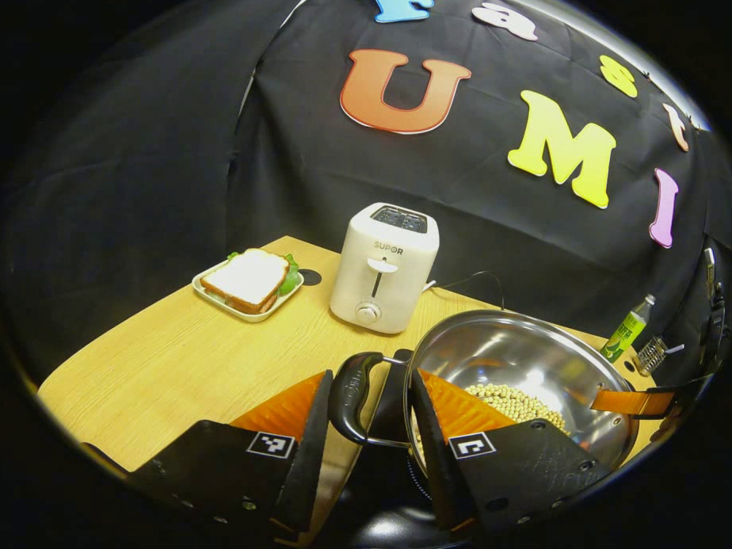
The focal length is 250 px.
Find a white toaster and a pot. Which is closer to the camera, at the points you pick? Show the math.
White toaster: at (390, 246), depth: about 29.3 cm
Pot: at (492, 345), depth: about 23.1 cm
Comparison: 23.1 < 29.3
Answer: pot
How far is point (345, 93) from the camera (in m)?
0.466
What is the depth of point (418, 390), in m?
0.119
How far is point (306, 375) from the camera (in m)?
0.243
